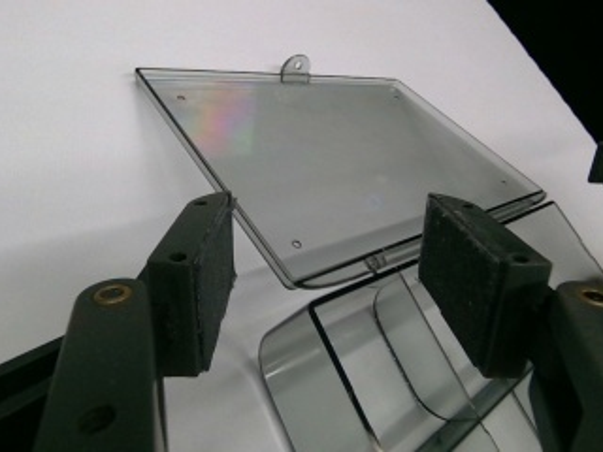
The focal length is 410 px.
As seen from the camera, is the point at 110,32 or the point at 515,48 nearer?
the point at 110,32

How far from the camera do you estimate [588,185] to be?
39.0 cm

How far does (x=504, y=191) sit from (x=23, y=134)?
8.57 inches

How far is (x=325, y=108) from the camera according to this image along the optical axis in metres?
0.23

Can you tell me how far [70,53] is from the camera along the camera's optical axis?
166mm

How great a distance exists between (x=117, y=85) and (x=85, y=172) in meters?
0.05

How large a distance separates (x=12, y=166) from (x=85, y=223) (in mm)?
30

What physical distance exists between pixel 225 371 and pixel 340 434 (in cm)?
4.5

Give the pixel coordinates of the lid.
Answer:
[326, 161]

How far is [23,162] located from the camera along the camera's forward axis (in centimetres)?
13.6

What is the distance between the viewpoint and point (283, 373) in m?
0.13

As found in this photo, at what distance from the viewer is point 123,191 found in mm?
150

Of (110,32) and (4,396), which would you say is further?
(110,32)

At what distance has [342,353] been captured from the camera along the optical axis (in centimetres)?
16.1

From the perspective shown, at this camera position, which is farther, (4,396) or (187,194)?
(187,194)

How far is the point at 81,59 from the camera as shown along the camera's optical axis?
0.17 metres

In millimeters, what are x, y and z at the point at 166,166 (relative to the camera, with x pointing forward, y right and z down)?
(164, -54, -24)

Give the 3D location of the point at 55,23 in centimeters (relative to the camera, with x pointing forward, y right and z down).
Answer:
(16.9, -10.3, -8.4)
